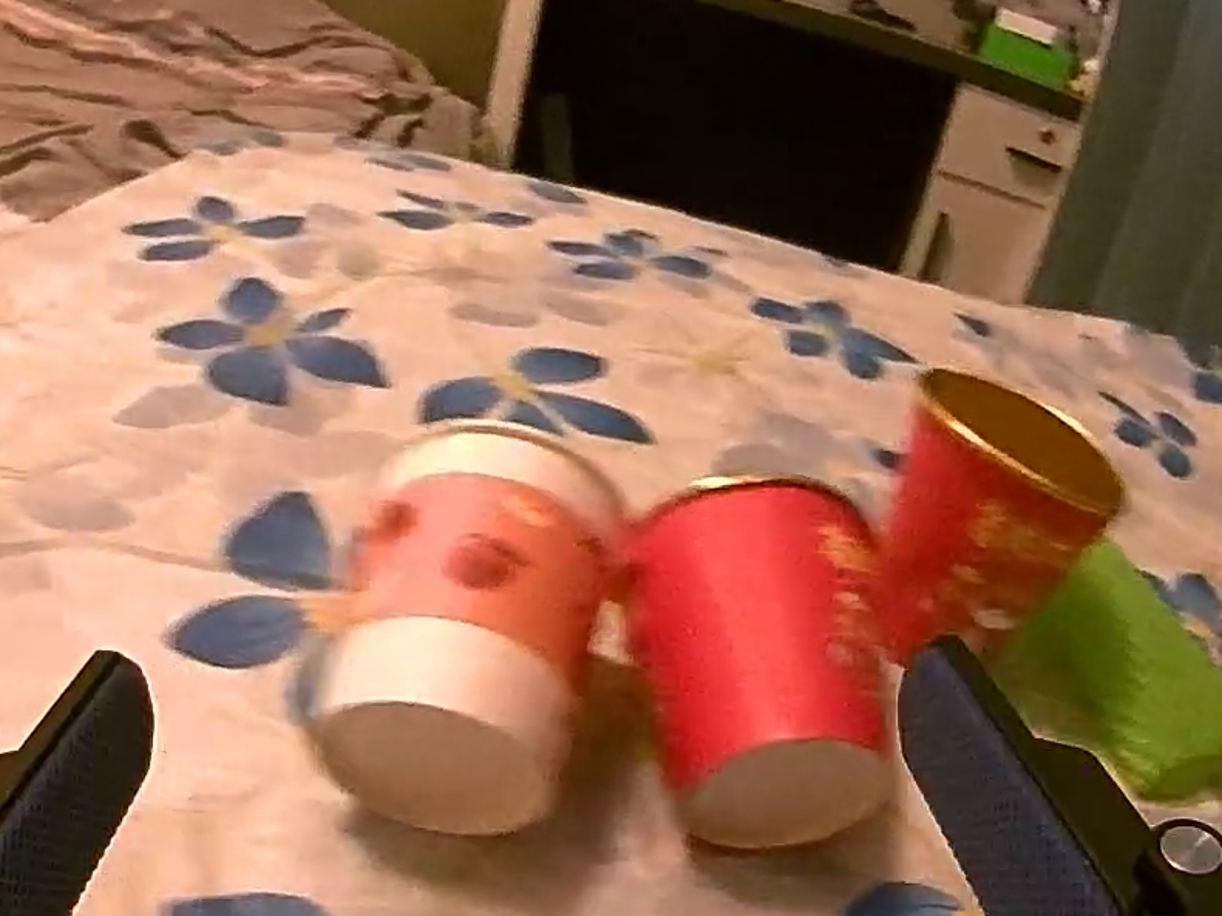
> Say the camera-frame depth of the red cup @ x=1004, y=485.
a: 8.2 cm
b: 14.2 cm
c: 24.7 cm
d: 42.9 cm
c
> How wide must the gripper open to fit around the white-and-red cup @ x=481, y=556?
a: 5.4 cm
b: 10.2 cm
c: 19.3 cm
a
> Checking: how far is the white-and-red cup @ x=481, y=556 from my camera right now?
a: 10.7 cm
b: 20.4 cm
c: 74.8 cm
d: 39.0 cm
b
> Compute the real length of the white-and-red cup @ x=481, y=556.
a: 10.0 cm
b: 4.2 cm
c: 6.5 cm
a
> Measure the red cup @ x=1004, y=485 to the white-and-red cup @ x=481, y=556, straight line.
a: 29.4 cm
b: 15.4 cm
b
